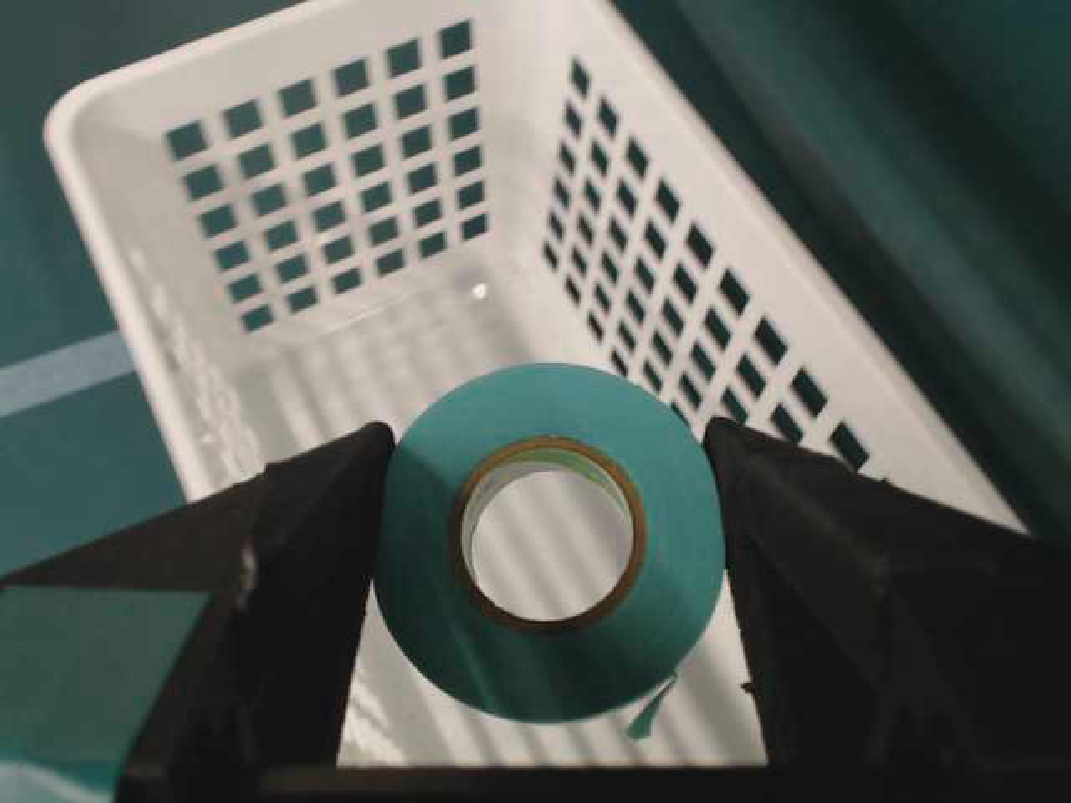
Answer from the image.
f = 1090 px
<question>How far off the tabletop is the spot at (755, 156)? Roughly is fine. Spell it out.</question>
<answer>Zero centimetres</answer>
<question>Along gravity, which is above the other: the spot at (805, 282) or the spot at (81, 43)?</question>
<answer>The spot at (805, 282)</answer>
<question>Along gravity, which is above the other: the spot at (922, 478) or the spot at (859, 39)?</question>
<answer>The spot at (922, 478)</answer>
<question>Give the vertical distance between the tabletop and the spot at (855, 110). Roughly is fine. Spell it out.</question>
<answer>Three centimetres</answer>
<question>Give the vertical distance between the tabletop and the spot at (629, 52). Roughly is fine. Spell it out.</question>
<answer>Twelve centimetres</answer>
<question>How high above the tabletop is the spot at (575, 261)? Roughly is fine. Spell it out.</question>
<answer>Three centimetres</answer>
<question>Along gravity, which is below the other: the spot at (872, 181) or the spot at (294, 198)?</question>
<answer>The spot at (872, 181)</answer>
